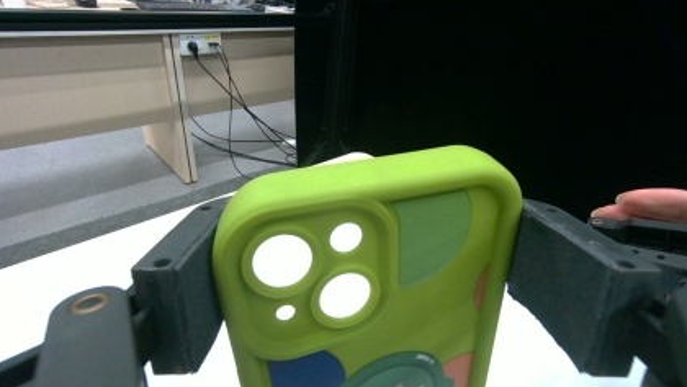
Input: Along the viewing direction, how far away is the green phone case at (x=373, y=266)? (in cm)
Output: 8
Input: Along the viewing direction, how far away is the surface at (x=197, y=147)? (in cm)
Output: 199
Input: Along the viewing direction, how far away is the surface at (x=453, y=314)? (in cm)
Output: 9
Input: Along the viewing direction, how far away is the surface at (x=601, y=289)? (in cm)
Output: 7
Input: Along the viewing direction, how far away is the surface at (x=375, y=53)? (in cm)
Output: 127
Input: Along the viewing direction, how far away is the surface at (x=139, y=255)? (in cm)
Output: 38
